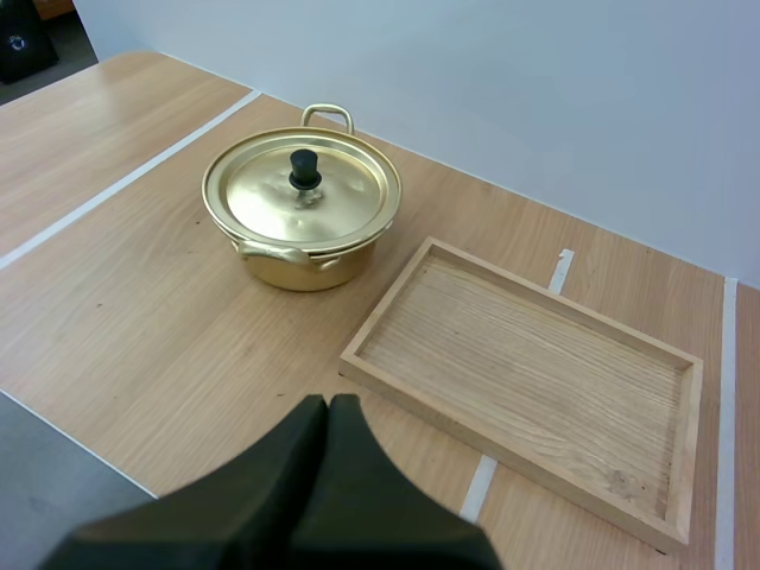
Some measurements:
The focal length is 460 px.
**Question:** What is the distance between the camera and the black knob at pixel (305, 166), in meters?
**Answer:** 0.377

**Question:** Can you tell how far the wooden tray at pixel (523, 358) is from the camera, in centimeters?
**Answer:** 38.5

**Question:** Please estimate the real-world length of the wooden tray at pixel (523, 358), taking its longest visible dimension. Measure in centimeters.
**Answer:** 26.0

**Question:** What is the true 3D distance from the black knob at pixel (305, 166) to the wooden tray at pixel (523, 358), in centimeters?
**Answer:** 24.0

